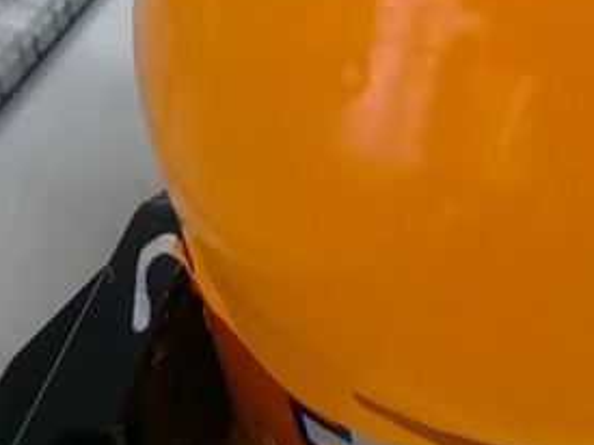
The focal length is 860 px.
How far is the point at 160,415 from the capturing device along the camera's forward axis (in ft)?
0.23

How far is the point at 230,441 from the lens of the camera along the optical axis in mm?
83

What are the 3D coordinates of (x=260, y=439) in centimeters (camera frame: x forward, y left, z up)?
(7.4, 0.3, -1.8)

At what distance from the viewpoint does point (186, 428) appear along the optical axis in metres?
0.07

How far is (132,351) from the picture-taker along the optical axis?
0.226 ft

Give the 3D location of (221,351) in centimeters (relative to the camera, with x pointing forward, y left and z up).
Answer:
(7.2, 0.6, -1.0)

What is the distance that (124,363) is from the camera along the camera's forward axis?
2.68 inches

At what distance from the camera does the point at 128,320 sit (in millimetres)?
71

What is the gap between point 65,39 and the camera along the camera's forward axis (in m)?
0.18

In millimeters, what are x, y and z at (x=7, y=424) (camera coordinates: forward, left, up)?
(67, 20, -14)

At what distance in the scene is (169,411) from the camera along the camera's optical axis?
71 mm

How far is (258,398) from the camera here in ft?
0.22
